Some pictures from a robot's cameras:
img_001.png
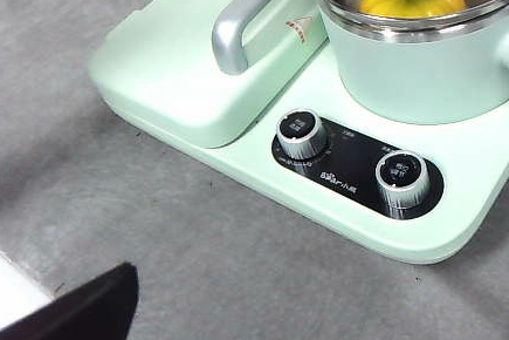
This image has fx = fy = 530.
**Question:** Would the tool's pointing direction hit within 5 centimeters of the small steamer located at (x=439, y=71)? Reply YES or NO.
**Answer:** NO

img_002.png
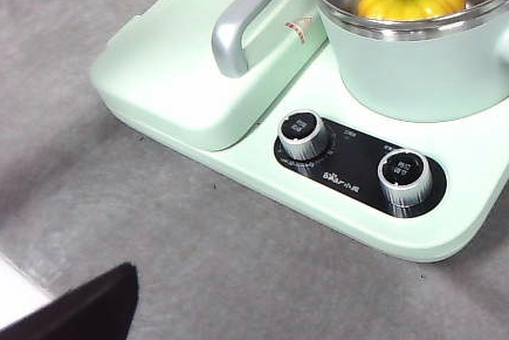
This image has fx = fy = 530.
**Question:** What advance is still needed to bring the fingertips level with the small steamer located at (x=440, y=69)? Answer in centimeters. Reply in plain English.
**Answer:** I'd say 22.3 centimeters.

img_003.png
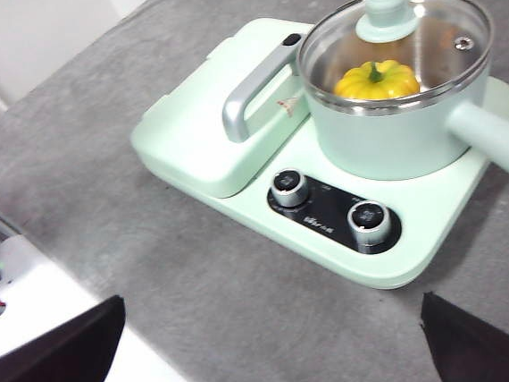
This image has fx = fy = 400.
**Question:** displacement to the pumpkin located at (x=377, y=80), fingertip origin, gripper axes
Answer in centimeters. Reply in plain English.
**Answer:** It needs 9.6 centimeters to the right, 4.9 centimeters up and 28.3 centimeters forward.

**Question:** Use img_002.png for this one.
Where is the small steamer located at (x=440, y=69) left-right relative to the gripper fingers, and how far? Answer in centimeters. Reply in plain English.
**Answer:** Roughly 6.8 centimeters to the right.

